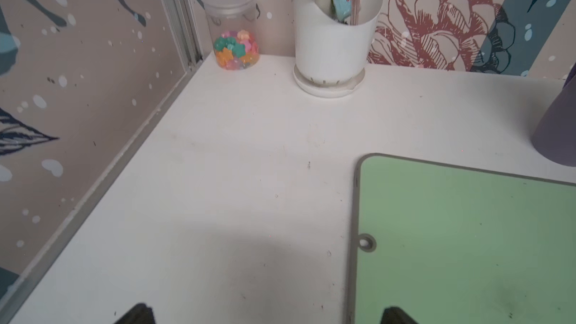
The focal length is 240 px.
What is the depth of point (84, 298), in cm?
23.6
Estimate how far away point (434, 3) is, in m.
0.40
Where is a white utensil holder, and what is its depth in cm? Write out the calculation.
Position in the image: (332, 44)
Opposite edges: (295, 33), (374, 33)
Size in pixels = 374 − 295 = 79 px
Real size ≈ 11.0 cm
Depth = focal length × real size ÷ size in pixels = 240 × 11.0 ÷ 79 = 33.4 cm
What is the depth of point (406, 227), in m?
0.24
